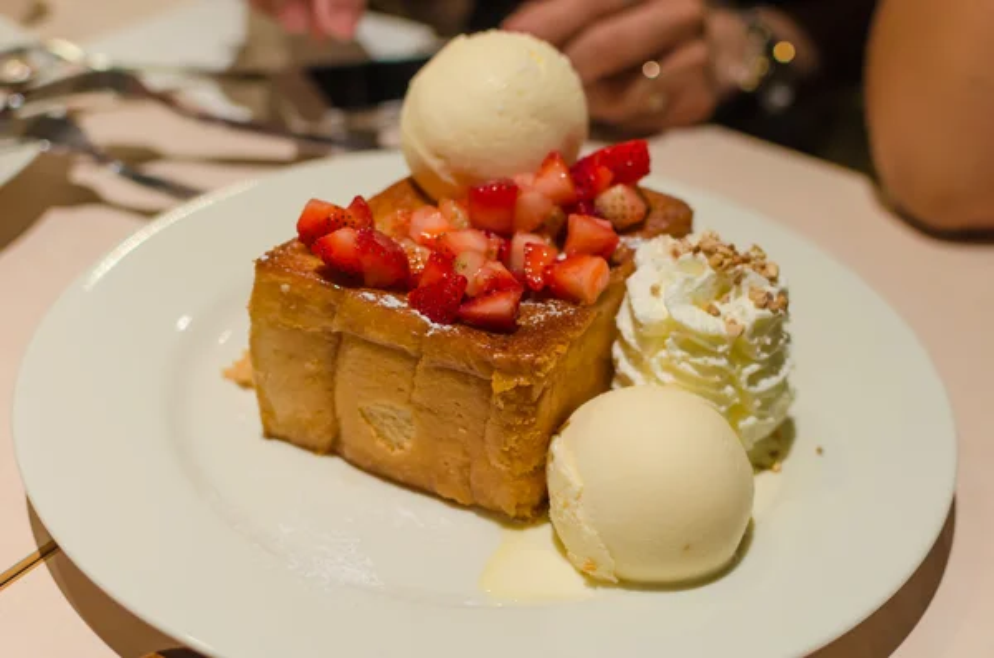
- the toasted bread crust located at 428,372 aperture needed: 10.2 centimetres.
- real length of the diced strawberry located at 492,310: 1.7 centimetres.
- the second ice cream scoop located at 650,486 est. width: 5.5 centimetres.
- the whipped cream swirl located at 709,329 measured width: 5.7 centimetres.
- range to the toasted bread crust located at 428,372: 41.5 centimetres.
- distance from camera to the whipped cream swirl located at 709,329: 41.2 centimetres.
